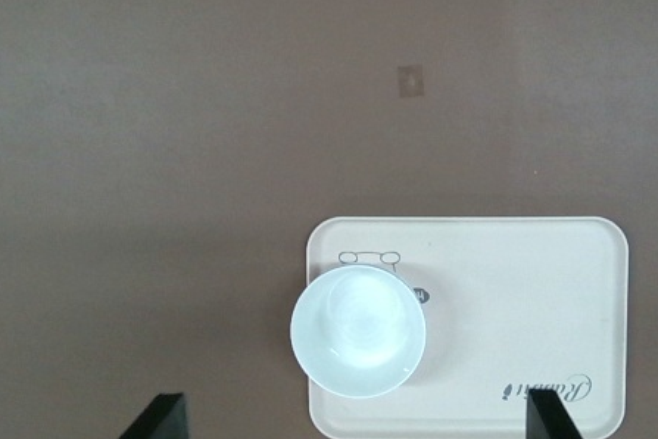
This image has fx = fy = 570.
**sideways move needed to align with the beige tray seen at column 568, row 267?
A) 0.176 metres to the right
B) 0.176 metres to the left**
A

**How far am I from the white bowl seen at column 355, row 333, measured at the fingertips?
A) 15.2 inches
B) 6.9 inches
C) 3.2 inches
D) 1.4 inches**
A

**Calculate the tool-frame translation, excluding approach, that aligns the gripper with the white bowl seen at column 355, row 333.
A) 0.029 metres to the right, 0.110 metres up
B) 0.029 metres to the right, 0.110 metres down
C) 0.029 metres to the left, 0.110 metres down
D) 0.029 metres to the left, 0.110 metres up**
C

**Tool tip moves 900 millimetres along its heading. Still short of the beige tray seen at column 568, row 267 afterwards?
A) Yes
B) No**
B

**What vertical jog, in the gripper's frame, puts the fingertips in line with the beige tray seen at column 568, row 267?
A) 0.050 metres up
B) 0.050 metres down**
B

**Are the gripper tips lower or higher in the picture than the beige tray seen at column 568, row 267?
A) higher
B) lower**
B

